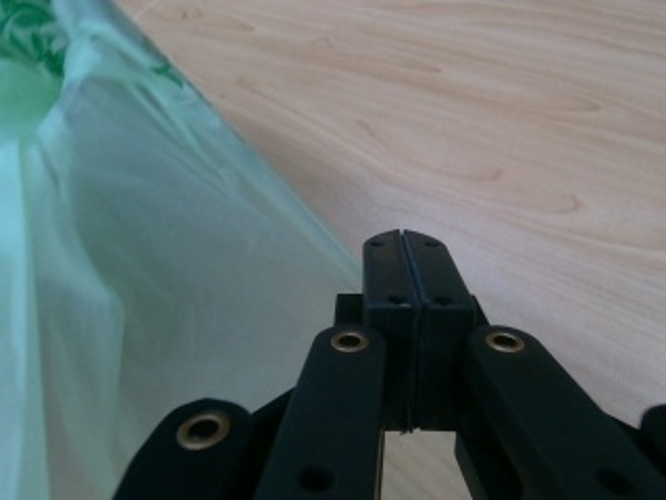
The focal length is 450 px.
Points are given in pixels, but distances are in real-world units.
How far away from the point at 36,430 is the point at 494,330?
23.5cm

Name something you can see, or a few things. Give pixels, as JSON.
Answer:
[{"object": "bag", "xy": [40, 259]}]

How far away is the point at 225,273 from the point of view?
0.251m

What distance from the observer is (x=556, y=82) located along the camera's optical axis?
10.03 inches

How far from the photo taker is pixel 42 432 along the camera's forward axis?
0.222 m

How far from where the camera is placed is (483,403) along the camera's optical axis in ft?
0.216

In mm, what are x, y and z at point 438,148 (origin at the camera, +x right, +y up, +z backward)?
(61, 58, -257)

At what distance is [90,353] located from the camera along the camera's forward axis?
0.237m

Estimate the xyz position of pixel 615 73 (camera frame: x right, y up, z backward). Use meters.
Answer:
(0.159, 0.099, -0.245)

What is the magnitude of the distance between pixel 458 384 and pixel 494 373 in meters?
0.016

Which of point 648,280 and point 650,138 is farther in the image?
point 650,138

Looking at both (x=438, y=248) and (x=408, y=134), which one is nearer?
(x=438, y=248)

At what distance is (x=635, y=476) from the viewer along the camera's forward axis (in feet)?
0.150

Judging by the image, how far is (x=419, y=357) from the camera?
0.082m

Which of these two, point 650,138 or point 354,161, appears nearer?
point 650,138

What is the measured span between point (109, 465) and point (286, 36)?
314mm

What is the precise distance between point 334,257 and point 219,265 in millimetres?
64

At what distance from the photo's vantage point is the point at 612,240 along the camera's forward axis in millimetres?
199
